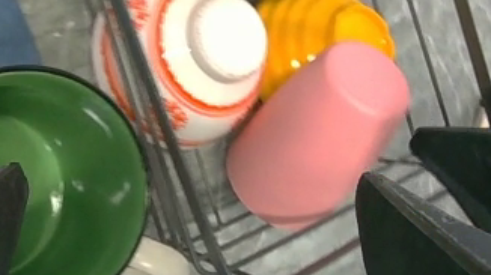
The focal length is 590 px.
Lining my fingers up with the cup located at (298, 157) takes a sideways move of 2 in to the right.
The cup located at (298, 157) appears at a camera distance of 13 in.
